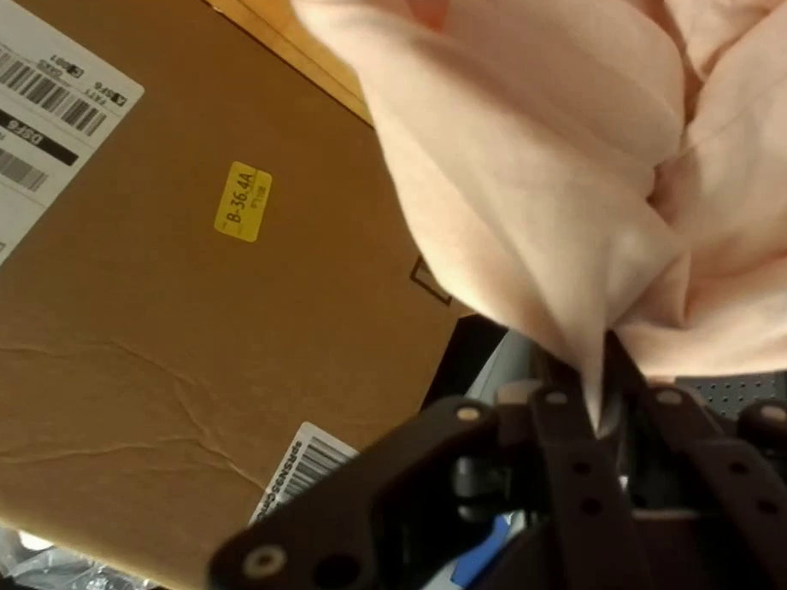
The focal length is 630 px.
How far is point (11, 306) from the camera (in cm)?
31.0
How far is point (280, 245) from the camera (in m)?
0.399
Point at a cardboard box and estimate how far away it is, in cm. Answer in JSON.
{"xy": [122, 379], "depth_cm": 33.0}
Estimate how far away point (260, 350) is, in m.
0.374
